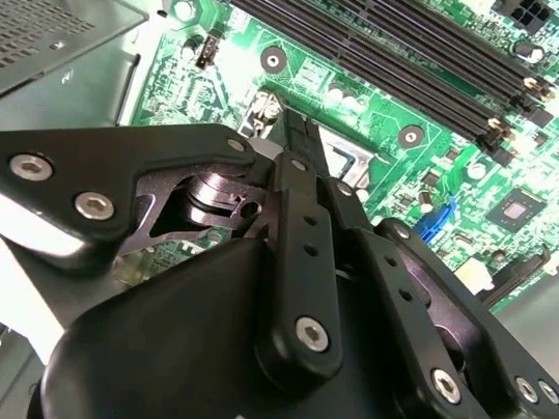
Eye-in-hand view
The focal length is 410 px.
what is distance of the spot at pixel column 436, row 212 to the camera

Roughly 219 mm.

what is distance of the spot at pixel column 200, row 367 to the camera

Roughly 62 mm.

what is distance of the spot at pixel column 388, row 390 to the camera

Roughly 77 mm.

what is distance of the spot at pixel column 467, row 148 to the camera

Roughly 204 mm.

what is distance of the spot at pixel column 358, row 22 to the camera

Roughly 174 mm.

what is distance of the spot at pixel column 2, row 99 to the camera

Roughly 95 mm.

